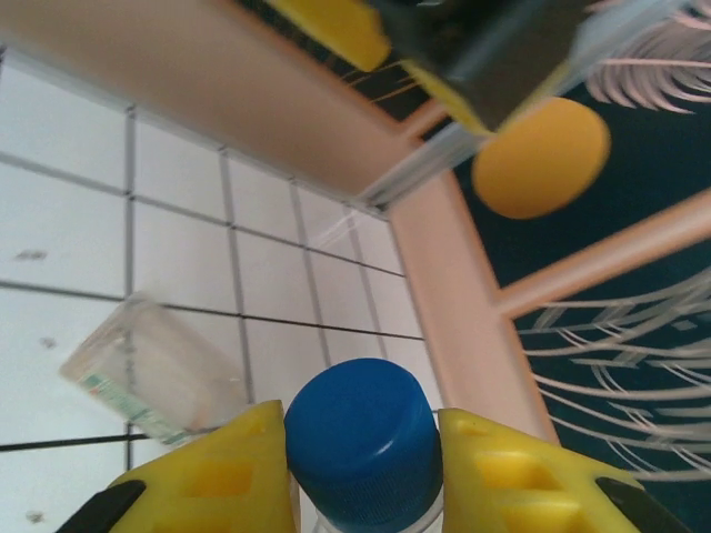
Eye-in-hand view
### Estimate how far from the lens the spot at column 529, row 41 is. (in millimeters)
The spot at column 529, row 41 sits 116 mm from the camera.

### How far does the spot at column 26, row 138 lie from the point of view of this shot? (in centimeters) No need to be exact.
In this image, the depth of the spot at column 26, row 138 is roughly 33 cm.

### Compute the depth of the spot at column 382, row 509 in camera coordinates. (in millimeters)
Relative to the camera, the spot at column 382, row 509 sits at a depth of 79 mm.

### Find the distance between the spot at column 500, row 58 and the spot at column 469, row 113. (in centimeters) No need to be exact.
The straight-line distance between the spot at column 500, row 58 and the spot at column 469, row 113 is 2 cm.

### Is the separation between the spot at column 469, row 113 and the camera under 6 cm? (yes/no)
no

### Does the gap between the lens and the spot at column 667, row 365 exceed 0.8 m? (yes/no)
no

